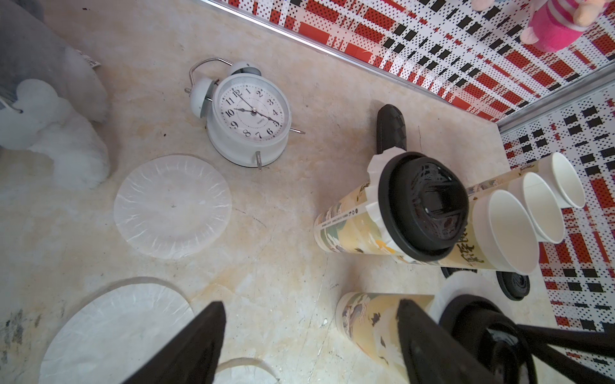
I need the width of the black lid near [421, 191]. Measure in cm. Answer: 7.9
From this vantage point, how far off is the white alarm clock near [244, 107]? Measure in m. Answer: 0.291
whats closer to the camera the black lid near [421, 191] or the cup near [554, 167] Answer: black lid
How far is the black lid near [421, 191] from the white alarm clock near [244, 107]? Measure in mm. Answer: 237
